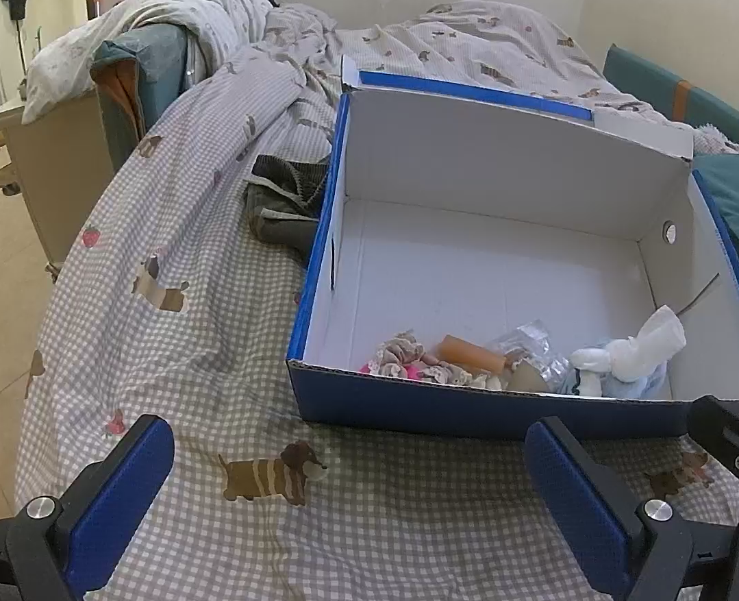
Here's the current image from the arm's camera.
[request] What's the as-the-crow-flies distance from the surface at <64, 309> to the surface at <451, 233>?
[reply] ~37.0 centimeters
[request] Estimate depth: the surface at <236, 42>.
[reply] Depth: 73.5 centimeters.
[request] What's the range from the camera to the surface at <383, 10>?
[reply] I'd say 138.0 centimeters.
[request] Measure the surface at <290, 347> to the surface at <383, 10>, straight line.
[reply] That's roughly 166.2 centimeters.
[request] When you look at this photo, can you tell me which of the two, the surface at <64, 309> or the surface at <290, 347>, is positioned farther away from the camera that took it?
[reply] That would be the surface at <64, 309>.
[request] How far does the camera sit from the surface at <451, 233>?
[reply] The camera is 38.8 centimeters from the surface at <451, 233>.
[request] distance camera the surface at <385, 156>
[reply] Its depth is about 35.5 centimeters.
